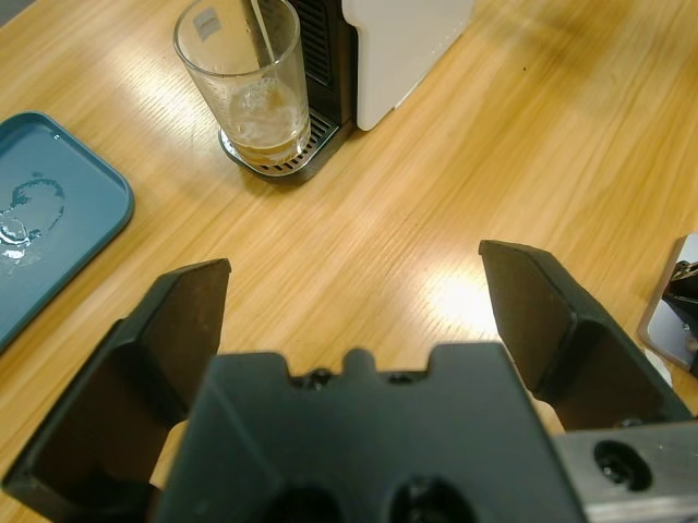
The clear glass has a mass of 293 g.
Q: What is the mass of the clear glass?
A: The clear glass has a mass of 293 g.
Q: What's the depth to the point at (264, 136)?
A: Approx. 22.4cm
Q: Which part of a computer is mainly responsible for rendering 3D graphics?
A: The graphics processor (GPU)
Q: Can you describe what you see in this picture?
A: My open black gripper is above a light wooden table, with a clear glass holding a stirrer and a little liquid on a dark drip tray, and a wet blue tray off to the left.
